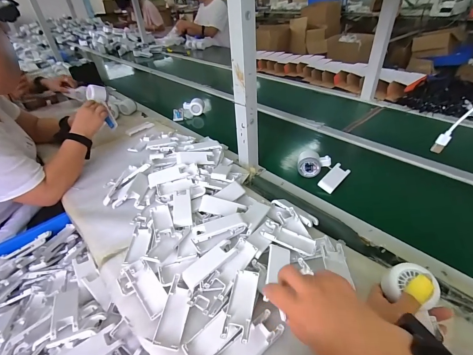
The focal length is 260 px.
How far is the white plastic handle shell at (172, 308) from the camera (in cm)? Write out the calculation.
Opposite edges: (178, 274), (154, 344)
Real size ≈ 11.6 cm
Size in pixels = √((178 − 154)² + (344 − 274)²) = 74 px
Distance from the camera = focal length × real size / size in pixels = 260 × 11.6 / 74 = 40.8 cm
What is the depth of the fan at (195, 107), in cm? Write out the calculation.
Opposite edges: (183, 107), (204, 107)
Real size ≈ 8.9 cm
Size in pixels = 204 − 183 = 21 px
Distance from the camera = focal length × real size / size in pixels = 260 × 8.9 / 21 = 110.2 cm
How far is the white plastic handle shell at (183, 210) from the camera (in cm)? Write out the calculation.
Opposite edges: (181, 191), (183, 227)
Real size ≈ 7.7 cm
Size in pixels = √((183 − 181)² + (227 − 191)²) = 36 px
Distance from the camera = focal length × real size / size in pixels = 260 × 7.7 / 36 = 55.6 cm
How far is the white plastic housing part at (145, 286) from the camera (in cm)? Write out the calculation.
Opposite edges: (122, 265), (163, 309)
Real size ≈ 10.2 cm
Size in pixels = √((163 − 122)² + (309 − 265)²) = 60 px
Distance from the camera = focal length × real size / size in pixels = 260 × 10.2 / 60 = 44.2 cm
